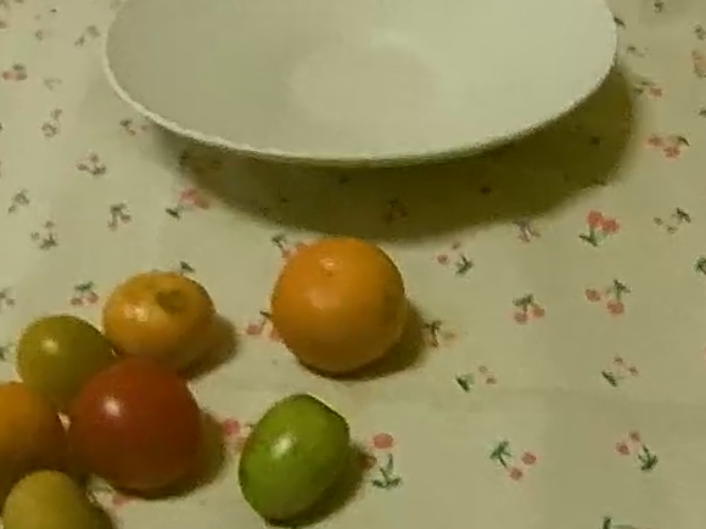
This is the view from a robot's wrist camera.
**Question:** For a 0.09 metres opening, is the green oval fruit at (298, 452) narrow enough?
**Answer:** yes

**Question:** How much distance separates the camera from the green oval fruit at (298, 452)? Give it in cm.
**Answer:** Roughly 24.7 centimetres.

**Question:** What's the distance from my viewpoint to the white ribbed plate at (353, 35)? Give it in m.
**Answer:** It's roughly 0.417 metres from the lens.

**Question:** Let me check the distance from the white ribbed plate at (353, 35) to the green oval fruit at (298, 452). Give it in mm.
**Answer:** Around 250 millimetres, point to point.

